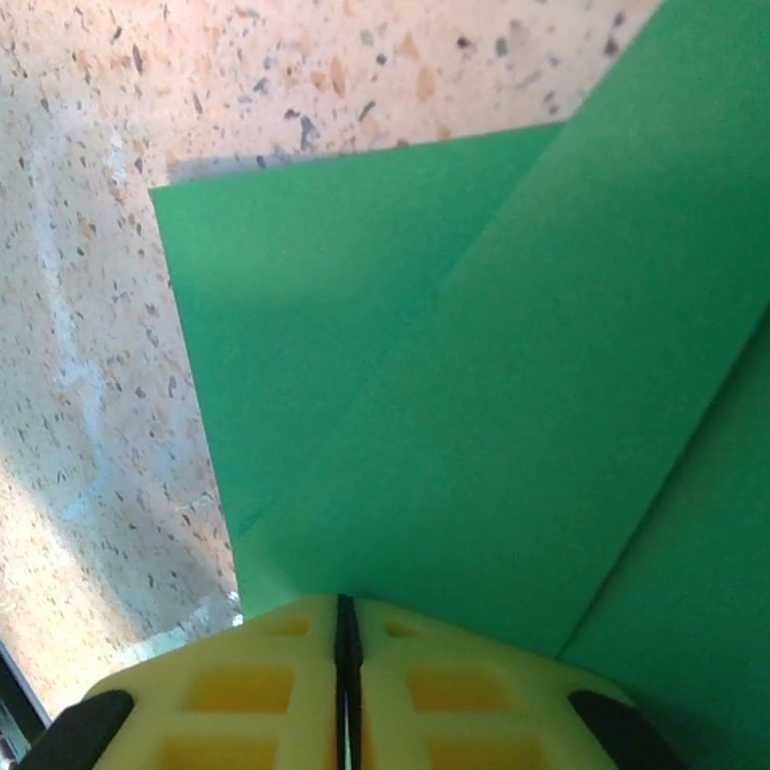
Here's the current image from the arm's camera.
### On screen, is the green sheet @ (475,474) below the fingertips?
No.

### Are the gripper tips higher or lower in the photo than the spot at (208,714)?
The gripper tips are higher in the photo.

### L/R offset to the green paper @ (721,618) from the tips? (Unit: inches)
Something like 1.3 inches right.

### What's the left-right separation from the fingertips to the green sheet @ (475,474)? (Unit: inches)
Close to 0.5 inches right.

